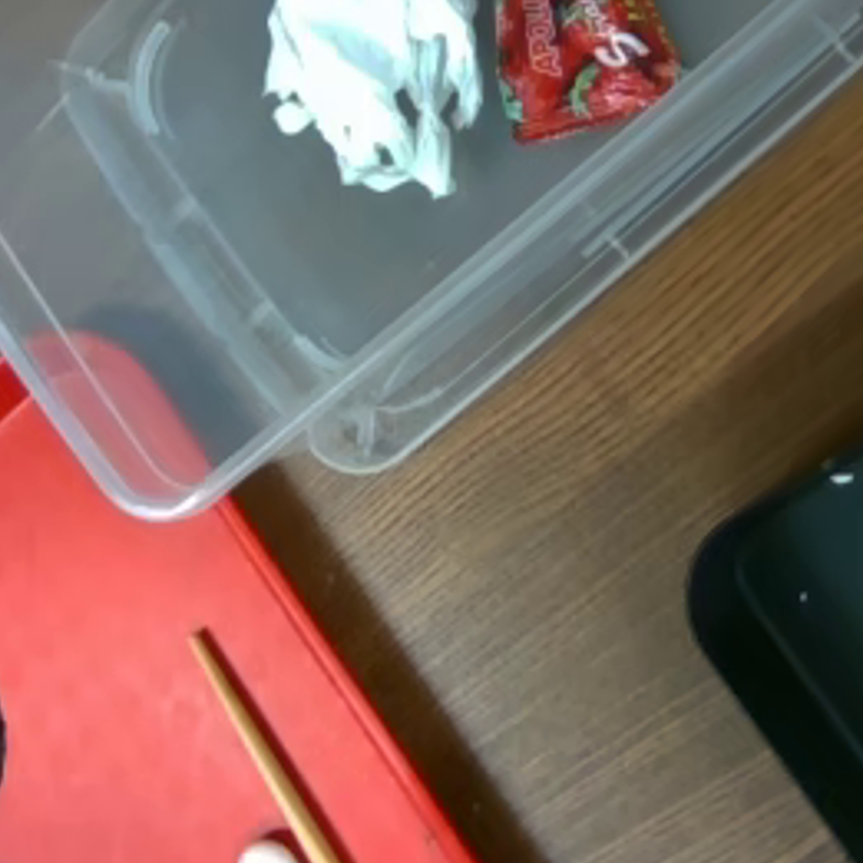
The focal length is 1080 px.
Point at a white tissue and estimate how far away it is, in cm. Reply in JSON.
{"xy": [371, 8], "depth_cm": 31.6}
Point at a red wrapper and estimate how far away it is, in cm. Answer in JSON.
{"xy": [583, 44], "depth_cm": 30.5}
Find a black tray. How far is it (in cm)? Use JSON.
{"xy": [841, 596], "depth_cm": 30.6}
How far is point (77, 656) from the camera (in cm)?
38.2
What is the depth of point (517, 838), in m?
0.336
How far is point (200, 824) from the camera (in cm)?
36.7
